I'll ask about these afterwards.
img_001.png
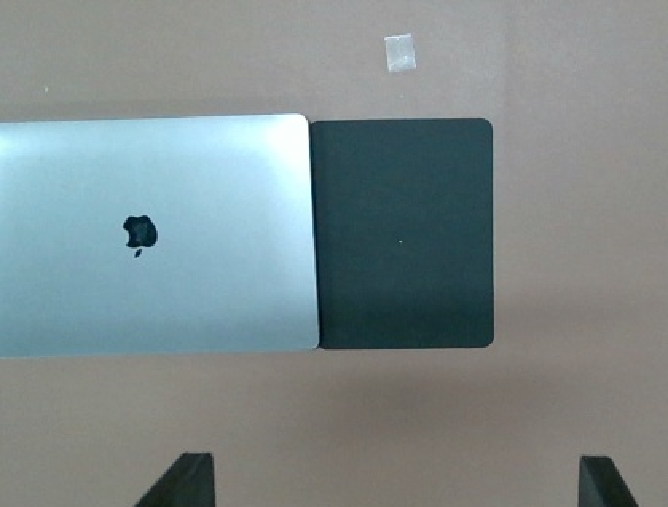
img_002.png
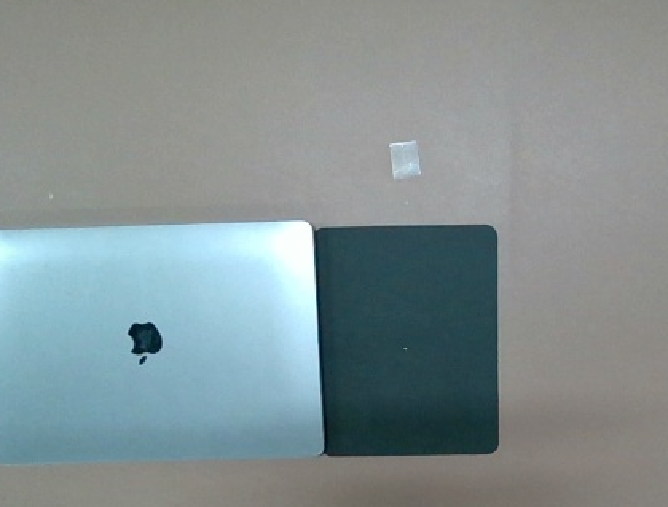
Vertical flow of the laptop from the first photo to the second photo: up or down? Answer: Down.
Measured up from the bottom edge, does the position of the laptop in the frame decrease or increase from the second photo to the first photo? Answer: Increase.
